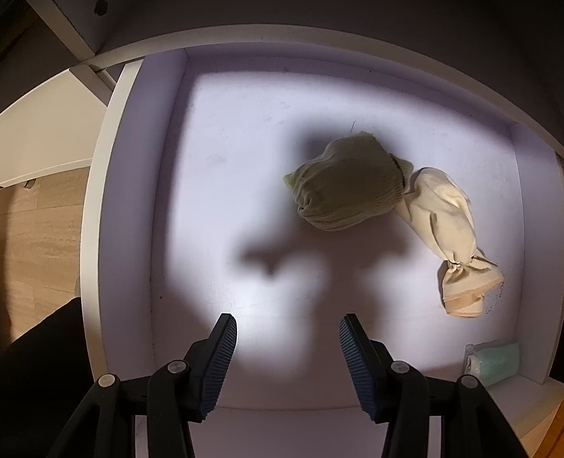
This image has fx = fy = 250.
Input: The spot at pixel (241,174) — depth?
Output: 201 millimeters
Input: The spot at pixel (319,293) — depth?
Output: 198 millimeters
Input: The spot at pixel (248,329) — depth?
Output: 189 millimeters
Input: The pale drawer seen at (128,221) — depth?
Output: 139 millimeters
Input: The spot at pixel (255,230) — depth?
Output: 199 millimeters
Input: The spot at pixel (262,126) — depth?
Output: 204 millimeters
